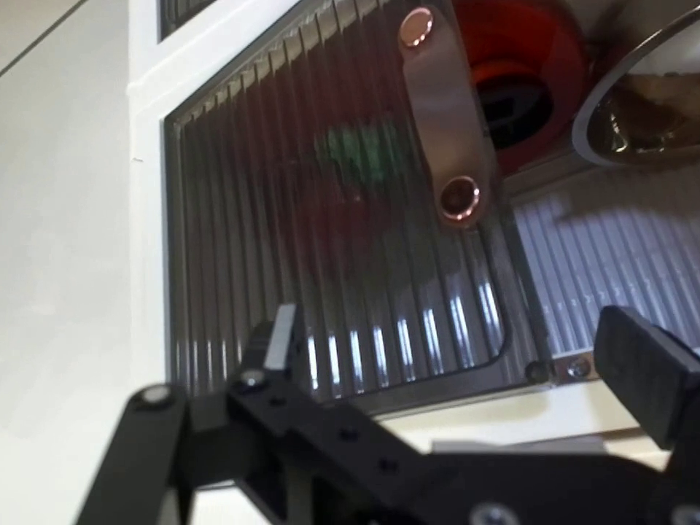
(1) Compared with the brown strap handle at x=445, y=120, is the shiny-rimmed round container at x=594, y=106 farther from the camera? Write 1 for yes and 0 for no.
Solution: 1
